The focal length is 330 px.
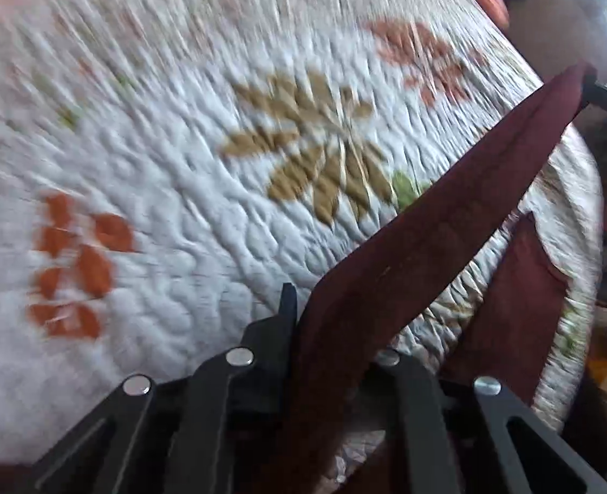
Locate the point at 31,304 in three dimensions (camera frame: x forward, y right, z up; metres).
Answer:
(0.136, -0.149, -0.036)

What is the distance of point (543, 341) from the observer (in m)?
0.290

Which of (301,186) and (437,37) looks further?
(437,37)

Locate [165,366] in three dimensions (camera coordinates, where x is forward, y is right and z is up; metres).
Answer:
(0.162, -0.074, -0.066)

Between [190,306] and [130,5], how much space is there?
10.64 inches

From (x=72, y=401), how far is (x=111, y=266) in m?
0.080

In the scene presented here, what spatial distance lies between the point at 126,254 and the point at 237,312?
7.2 centimetres

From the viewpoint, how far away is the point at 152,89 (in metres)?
0.202

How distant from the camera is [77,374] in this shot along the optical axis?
13.8 cm

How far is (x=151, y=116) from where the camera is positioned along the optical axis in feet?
0.647

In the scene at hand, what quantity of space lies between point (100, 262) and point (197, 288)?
58 mm

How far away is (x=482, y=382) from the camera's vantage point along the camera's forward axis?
7.3cm

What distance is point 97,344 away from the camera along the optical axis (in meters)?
0.149

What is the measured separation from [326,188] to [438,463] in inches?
8.26

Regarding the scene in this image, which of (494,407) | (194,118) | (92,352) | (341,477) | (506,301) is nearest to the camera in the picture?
(494,407)

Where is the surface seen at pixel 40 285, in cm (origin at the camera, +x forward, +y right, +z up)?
(14.1, -14.5, -2.5)

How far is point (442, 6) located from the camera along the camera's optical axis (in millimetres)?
504

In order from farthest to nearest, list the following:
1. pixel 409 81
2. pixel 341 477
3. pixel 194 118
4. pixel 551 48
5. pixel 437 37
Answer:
pixel 551 48
pixel 437 37
pixel 409 81
pixel 194 118
pixel 341 477

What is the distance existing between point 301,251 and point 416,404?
157 millimetres

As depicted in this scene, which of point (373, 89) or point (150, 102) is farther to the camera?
point (373, 89)

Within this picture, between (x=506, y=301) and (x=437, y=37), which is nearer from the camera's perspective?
(x=506, y=301)

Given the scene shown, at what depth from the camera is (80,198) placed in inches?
6.44

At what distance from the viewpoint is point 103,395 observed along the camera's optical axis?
5.56 inches
